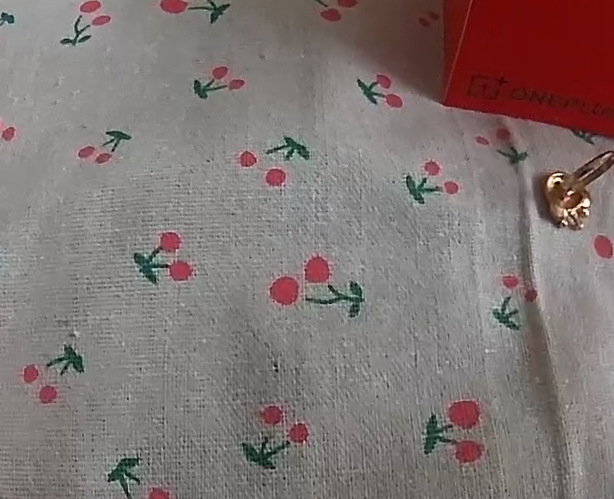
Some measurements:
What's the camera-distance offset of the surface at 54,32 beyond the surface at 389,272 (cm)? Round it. Measured from the camera, the surface at 54,32 sits behind the surface at 389,272 by 3 centimetres.
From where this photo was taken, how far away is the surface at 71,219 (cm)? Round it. From where the picture was taken, the surface at 71,219 is about 14 centimetres away.
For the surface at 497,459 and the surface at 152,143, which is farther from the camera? Of the surface at 497,459 and the surface at 152,143, the camera is farther from the surface at 152,143.
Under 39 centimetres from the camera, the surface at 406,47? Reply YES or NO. YES.
